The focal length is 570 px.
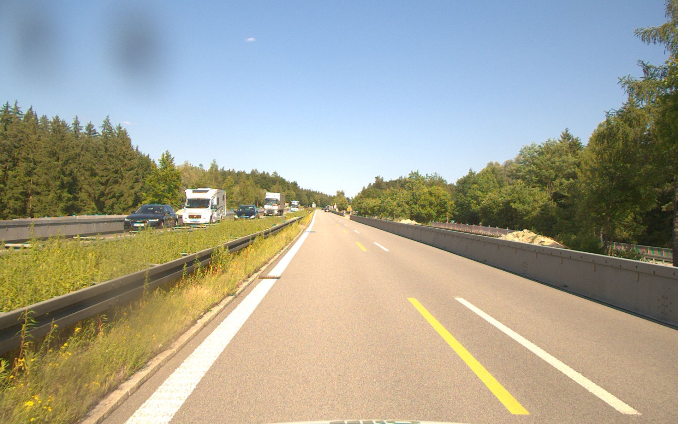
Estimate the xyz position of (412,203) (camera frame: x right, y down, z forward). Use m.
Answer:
(8.87, -0.60, 74.58)

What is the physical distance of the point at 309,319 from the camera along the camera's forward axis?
26.4ft

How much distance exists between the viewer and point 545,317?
27.6ft

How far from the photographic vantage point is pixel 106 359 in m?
4.87

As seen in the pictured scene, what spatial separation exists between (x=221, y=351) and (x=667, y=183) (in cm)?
1997

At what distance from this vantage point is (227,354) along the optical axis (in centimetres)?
608

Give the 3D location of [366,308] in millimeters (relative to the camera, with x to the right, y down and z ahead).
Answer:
(343, 1505, 8968)

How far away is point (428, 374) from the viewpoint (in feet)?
17.9

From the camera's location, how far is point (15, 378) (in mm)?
3952

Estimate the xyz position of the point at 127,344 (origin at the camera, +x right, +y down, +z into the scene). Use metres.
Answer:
(-2.06, 1.23, 5.41)

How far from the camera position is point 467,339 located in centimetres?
701

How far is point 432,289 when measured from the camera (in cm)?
1127

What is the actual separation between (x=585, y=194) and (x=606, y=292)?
1753 cm

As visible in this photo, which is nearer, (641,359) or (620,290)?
(641,359)

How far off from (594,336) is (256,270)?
8.19 meters

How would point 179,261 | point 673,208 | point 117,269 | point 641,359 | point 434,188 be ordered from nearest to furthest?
point 641,359, point 117,269, point 179,261, point 673,208, point 434,188

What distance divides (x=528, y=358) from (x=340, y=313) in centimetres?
329

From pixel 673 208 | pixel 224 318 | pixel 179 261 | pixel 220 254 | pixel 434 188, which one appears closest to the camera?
pixel 224 318

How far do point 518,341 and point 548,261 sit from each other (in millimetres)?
6476

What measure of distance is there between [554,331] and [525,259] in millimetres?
7096

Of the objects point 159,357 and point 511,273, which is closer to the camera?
point 159,357

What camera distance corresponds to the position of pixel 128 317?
22.2ft
